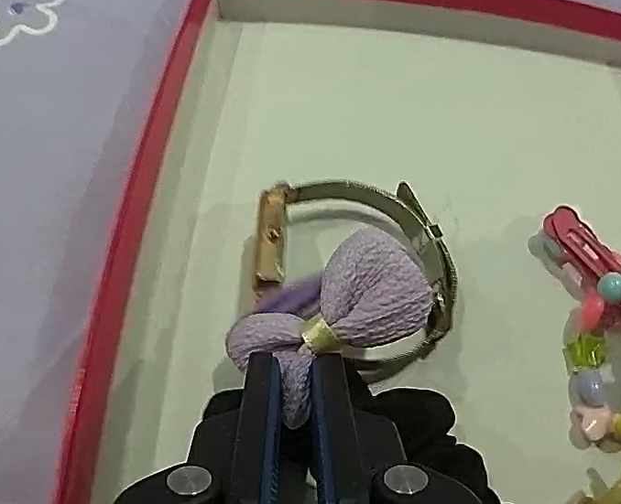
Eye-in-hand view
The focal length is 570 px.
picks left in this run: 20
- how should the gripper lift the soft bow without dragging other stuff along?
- Grip the fabric gently and lift slowly so it doesn't snag the strap it's resting on.
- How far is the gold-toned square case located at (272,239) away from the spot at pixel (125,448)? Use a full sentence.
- Measured in 3D, the distance from the gold-toned square case located at (272,239) to the spot at pixel (125,448) is 6.8 cm.
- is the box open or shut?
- open
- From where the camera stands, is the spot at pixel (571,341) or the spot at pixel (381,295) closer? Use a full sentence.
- Between the spot at pixel (571,341) and the spot at pixel (381,295), the one closer to the camera is the spot at pixel (381,295).
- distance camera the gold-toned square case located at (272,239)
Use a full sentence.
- The z-distance from the camera to the gold-toned square case located at (272,239) is 15.1 cm.
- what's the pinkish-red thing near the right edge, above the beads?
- a hair clip
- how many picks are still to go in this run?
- 20 picks
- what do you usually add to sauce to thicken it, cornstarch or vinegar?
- cornstarch
